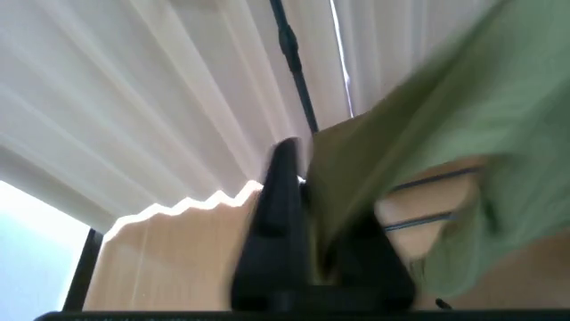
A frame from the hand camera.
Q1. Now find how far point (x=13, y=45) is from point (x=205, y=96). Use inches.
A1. My estimate is 18.2 in.

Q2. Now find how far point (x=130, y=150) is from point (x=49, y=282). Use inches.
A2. My estimate is 29.5 in.

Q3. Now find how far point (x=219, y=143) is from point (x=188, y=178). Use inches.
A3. My estimate is 9.5 in.

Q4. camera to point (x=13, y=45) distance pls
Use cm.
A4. That's 70.0 cm.

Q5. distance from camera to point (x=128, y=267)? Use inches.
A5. 51.8 in.

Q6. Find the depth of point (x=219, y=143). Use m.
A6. Depth: 1.030 m.

